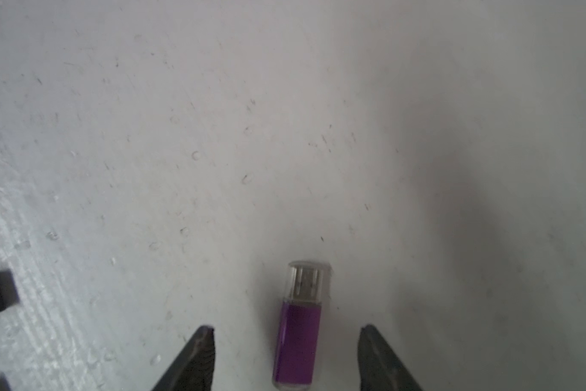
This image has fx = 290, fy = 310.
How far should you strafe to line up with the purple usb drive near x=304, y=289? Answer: Best guess: 8 millimetres to the right.
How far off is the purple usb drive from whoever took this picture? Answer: Estimated at 133 millimetres.
